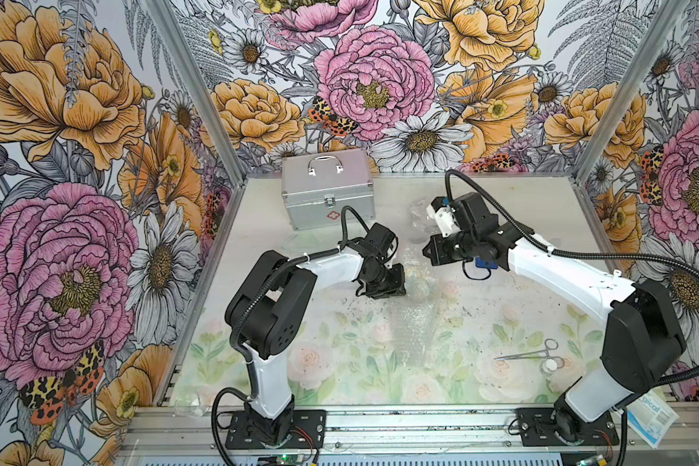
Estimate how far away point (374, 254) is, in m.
0.74
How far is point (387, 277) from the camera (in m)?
0.84
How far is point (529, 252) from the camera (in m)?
0.58
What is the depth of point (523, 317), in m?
0.92
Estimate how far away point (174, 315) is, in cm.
91.3
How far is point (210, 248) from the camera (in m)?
1.10
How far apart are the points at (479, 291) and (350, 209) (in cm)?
40.7
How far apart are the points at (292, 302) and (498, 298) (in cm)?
62.0
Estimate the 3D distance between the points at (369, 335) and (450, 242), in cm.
33.1
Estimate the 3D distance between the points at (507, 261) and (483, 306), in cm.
36.9
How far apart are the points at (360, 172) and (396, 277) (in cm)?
33.9
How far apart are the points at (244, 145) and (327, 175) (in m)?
0.36
